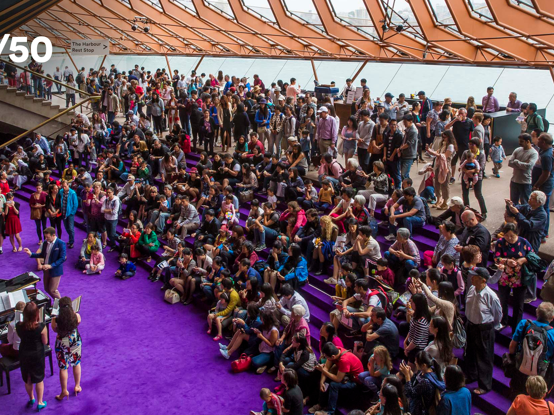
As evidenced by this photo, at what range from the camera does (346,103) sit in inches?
578

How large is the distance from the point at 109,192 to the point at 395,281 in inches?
265

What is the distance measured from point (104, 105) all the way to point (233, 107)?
6682mm

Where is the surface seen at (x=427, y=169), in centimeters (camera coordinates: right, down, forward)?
(259, -65, 938)

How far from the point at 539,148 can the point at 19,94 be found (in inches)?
728

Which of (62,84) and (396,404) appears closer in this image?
(396,404)

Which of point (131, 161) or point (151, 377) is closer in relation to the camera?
point (151, 377)

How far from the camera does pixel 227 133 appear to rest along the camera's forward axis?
1530 cm

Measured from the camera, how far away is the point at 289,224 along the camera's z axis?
382 inches

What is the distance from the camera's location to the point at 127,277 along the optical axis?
36.5ft

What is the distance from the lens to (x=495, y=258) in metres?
6.54

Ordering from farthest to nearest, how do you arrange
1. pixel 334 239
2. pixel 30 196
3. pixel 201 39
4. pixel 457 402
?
pixel 201 39, pixel 30 196, pixel 334 239, pixel 457 402

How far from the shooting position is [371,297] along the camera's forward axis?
7.17m

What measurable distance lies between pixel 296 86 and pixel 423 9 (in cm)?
473

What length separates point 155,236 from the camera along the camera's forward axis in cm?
1164

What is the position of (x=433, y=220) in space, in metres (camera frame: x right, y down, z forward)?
(2.67, 0.22, 9.28)

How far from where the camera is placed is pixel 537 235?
6943 mm

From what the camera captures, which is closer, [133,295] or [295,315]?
[295,315]

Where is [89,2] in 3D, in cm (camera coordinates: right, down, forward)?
(-868, -949, 2540)

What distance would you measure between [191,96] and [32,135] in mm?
5968

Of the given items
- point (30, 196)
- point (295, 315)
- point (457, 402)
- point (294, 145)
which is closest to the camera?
point (457, 402)

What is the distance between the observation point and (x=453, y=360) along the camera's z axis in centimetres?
583

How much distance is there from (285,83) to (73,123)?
24.4 ft
